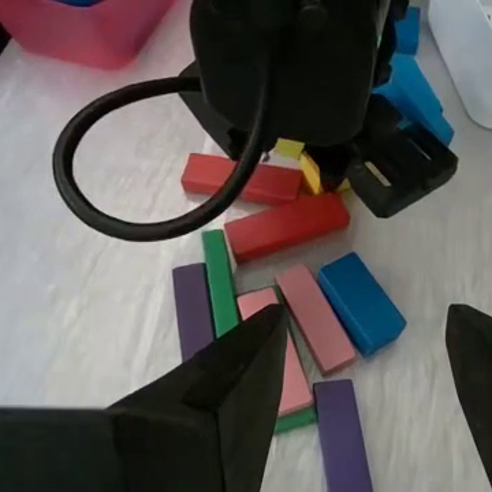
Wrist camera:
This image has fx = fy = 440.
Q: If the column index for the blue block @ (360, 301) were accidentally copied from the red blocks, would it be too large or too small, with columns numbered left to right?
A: too small
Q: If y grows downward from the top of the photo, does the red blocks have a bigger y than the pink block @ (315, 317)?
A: no
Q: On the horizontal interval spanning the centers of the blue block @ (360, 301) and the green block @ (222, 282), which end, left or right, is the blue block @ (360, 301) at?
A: right
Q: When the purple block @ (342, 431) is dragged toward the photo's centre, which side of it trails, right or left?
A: right
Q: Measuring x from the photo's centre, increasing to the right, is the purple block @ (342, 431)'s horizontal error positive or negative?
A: positive
